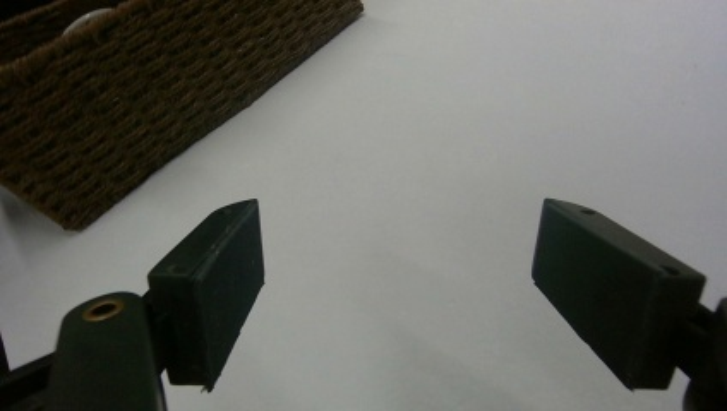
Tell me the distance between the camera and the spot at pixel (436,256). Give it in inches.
7.9 inches
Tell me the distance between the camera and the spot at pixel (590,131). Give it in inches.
8.9 inches
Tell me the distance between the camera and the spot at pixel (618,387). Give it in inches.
5.6 inches
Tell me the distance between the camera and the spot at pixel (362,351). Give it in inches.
7.1 inches
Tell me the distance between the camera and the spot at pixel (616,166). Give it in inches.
8.1 inches
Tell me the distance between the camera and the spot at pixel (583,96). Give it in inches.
9.7 inches
